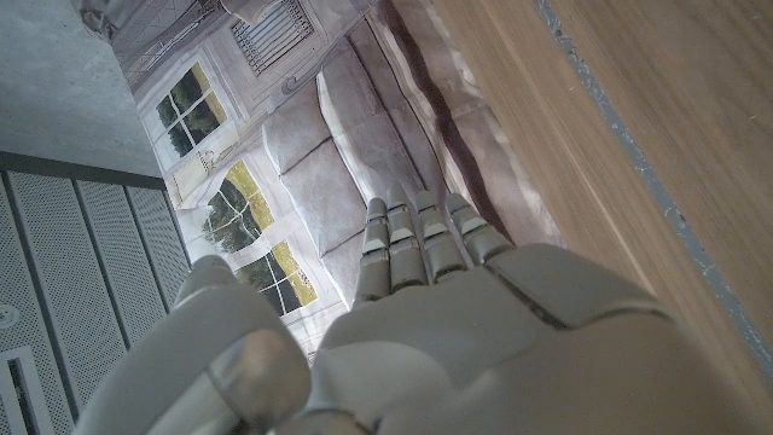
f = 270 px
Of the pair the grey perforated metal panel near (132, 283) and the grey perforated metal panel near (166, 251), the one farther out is the grey perforated metal panel near (166, 251).
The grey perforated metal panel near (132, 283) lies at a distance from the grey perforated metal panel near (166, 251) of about 22.9 centimetres.
